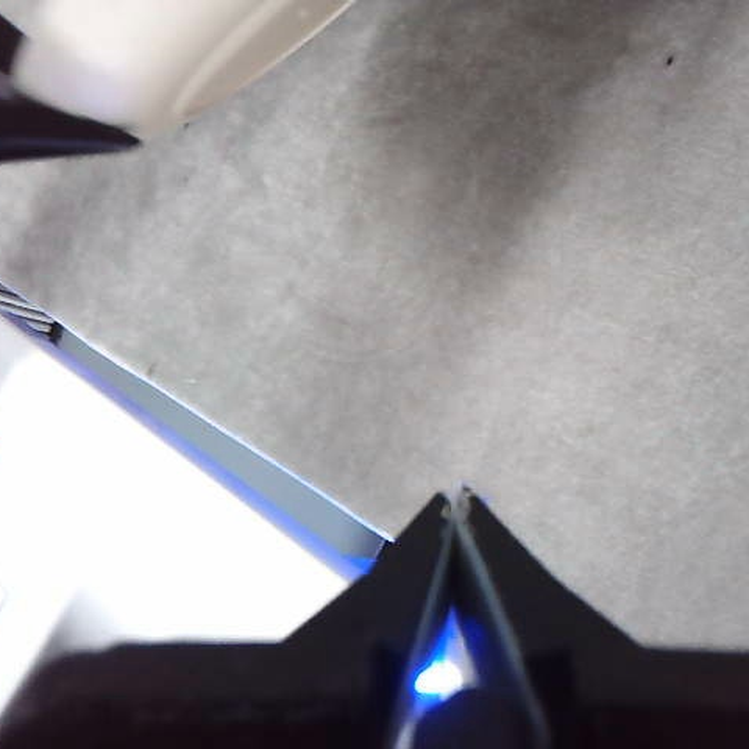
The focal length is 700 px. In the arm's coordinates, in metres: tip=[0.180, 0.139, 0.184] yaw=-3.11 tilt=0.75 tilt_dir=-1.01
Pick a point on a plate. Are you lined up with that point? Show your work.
Plate: pixel (170, 47)
Where the gripper would land if it went straight down: (641, 539)
Offset right in the image ≈ -0.086 m
Offset up in the image ≈ 0.126 m
Image right, in the arm's axes = (cos(yaw), sin(yaw)) = (cos(-3.11), sin(-3.11)) = (-1.000, -0.032)
Image up, in the arm's axes = (-sin(yaw), cos(yaw)) = (0.032, -1.000)
Move = offset right × image right + offset up × image up = -0.086 × (-1.000, -0.032) + 0.126 × (0.032, -1.000) = (0.090, -0.123) m
Goal = tip + move = (0.180, 0.139) + (0.090, -0.123) = (0.270, 0.016) m
Length of the move = √(0.090² + (-0.123)²) = 0.152 m
Lined up (within 0.02 m)? 0.152 ≥ 0.02, so no
